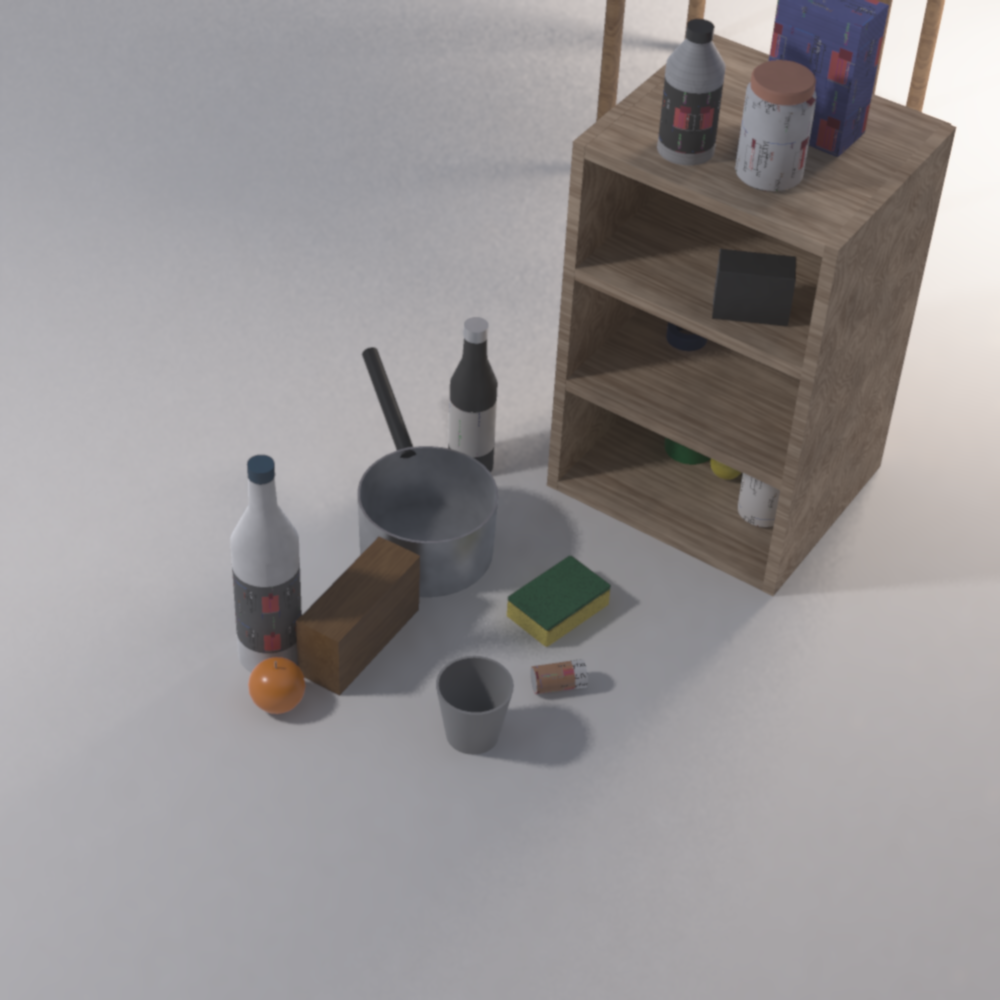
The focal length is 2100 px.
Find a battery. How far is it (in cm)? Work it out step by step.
Position in the image: (559, 676)
Edges: (531, 680), (587, 672)
Size in pixels = √((587 - 531)² + (680 - 672)²) = 57 px
True size ≈ 6.6 cm
Distance from the camera = focal length · true size / size in pixels = 2100 · 6.6 / 57 = 243.2 cm
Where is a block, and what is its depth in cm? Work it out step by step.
Position in the image: (358, 615)
Edges: (303, 673), (414, 553)
Size in pixels = √((414 - 303)² + (673 - 553)²) = 163 px
True size ≈ 19.0 cm
Distance from the camera = focal length · true size / size in pixels = 2100 · 19.0 / 163 = 244.8 cm
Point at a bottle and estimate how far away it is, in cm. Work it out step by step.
Position in the image: (692, 97)
Edges: (684, 164), (701, 19)
Size in pixels = √((701 - 684)² + (164 - 19)²) = 146 px
True size ≈ 16.1 cm
Distance from the camera = focal length · true size / size in pixels = 2100 · 16.1 / 146 = 231.6 cm
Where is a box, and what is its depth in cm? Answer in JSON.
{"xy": [833, 61], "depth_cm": 225.8}
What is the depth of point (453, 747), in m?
2.37
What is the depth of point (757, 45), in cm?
348.0
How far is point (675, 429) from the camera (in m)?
2.50
